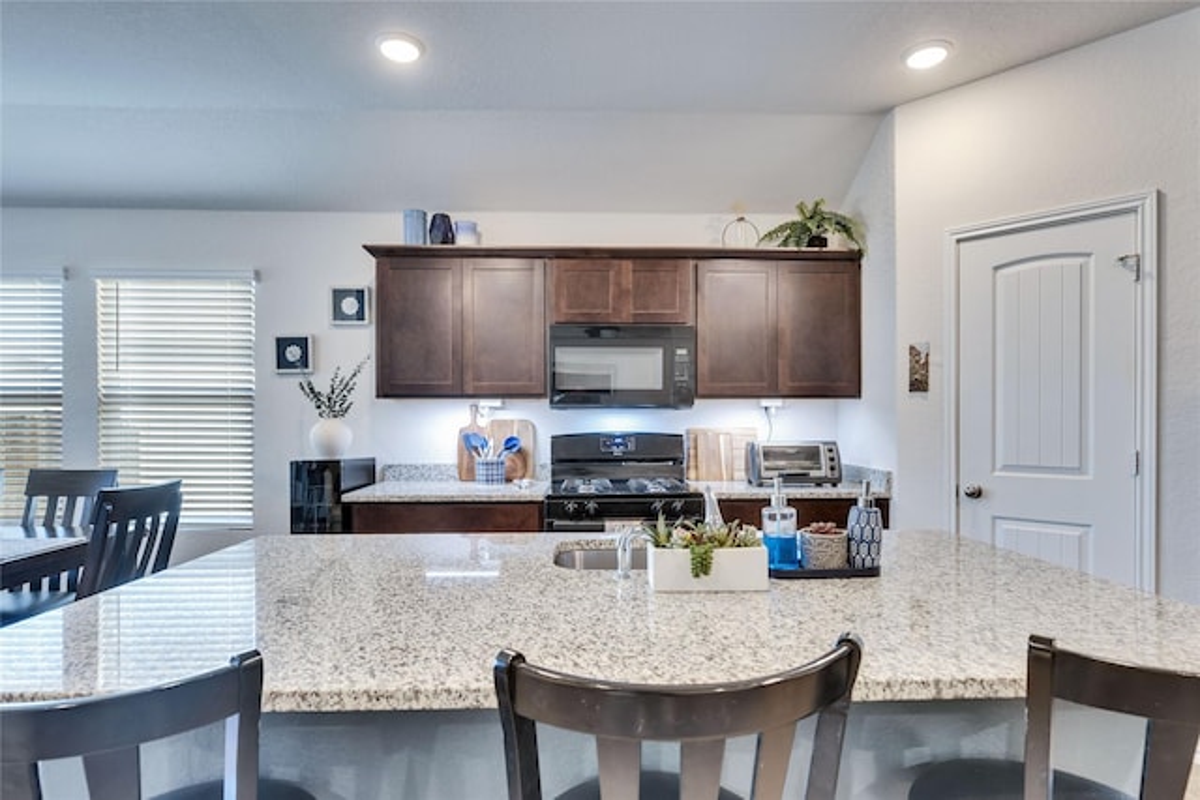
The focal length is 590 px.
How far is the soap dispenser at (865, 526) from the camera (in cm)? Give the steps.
Edge pixels: (865, 481), (865, 569)
Physical size ≈ 21.1 cm
Apparent size = 569 - 481 = 88 px
Distance from the camera = focal length * physical size / apparent size = 590 * 21.1 / 88 = 141.5 cm
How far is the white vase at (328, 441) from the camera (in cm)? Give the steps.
Edge pixels: (309, 438), (353, 438)
Physical size ≈ 23.6 cm
Apparent size = 353 - 309 = 44 px
Distance from the camera = focal length * physical size / apparent size = 590 * 23.6 / 44 = 316.5 cm
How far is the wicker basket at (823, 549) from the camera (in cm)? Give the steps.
Edge pixels: (799, 549), (847, 549)
Physical size ≈ 11.5 cm
Apparent size = 847 - 799 = 48 px
Distance from the camera = focal length * physical size / apparent size = 590 * 11.5 / 48 = 141.4 cm
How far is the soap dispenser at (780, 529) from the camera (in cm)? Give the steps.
Edge pixels: (776, 477), (782, 570)
Physical size ≈ 22.8 cm
Apparent size = sqrt((782 - 776)^2 + (570 - 477)^2) = 93 px
Distance from the camera = focal length * physical size / apparent size = 590 * 22.8 / 93 = 144.6 cm
